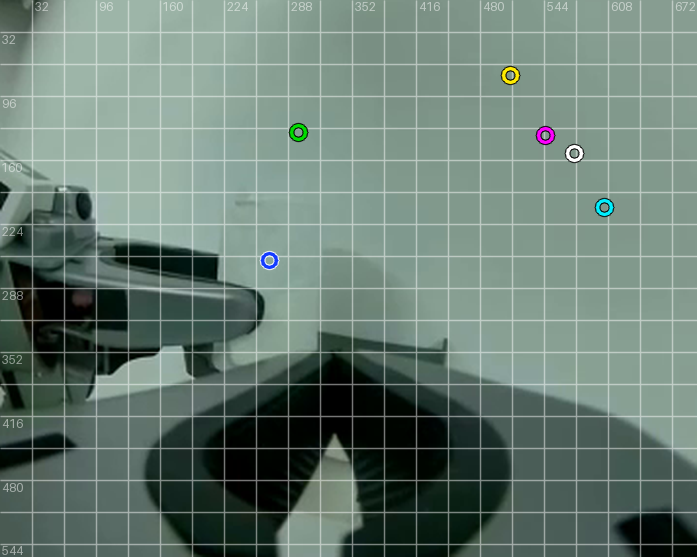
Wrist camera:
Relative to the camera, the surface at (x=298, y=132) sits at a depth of 9.4 inches.
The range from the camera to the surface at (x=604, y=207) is 6.6 inches.
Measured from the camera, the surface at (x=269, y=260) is 6.1 inches away.
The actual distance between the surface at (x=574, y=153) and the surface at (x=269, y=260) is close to 8.5 inches.
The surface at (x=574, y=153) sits 6.5 inches from the camera.
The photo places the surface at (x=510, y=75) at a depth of 6.6 inches.
